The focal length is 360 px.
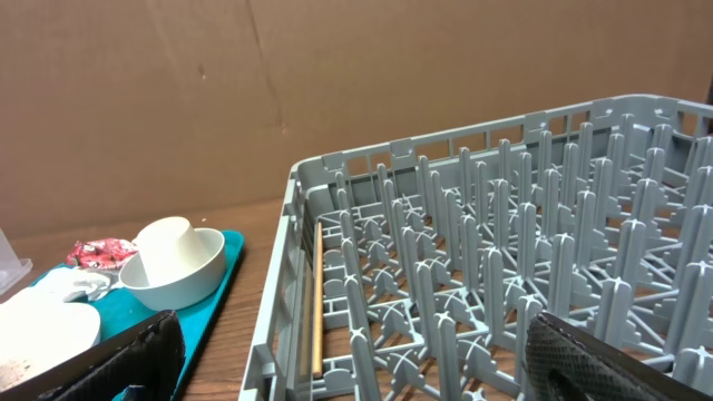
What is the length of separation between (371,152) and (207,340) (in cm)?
29.6

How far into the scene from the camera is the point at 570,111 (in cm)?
46.7

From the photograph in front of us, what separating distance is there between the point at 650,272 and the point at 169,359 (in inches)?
15.78

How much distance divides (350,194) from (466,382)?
0.972 feet

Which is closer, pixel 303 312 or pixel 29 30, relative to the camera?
pixel 303 312

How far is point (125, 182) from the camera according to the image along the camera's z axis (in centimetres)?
65.0

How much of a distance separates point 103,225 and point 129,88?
28.4 centimetres

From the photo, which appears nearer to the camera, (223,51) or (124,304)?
(124,304)

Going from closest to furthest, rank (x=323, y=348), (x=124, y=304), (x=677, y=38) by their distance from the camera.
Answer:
(x=323, y=348) → (x=124, y=304) → (x=677, y=38)

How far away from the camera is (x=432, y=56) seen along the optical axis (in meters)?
0.544

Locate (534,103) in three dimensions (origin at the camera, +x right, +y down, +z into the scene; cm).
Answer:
(28.8, -15.3, 57.2)

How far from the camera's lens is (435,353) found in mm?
284

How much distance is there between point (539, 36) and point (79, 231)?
2.843 feet

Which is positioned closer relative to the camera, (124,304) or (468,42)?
(124,304)

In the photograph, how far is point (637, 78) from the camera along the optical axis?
55.1cm

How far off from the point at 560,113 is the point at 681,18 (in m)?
0.253

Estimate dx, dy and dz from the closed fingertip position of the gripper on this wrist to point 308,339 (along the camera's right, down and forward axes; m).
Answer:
(-0.037, 0.080, 0.201)

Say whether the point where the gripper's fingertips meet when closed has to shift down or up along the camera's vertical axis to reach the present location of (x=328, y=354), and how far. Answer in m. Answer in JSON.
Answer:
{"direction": "down", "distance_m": 0.103}

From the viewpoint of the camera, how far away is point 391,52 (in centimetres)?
54.3

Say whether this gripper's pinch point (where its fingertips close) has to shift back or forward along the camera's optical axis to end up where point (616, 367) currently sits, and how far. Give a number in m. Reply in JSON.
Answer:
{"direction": "back", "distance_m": 0.030}

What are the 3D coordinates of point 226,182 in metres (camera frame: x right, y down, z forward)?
(-0.226, -0.030, 0.644)

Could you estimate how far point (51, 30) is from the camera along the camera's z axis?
536 mm

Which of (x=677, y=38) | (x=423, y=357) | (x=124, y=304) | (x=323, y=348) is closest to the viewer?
(x=423, y=357)

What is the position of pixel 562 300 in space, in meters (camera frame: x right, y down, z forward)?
(0.162, 0.078, 0.278)

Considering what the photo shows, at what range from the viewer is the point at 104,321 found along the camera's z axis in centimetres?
41.7

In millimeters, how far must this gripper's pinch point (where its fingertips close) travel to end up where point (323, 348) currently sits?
253

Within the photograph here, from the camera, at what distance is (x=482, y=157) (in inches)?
18.59
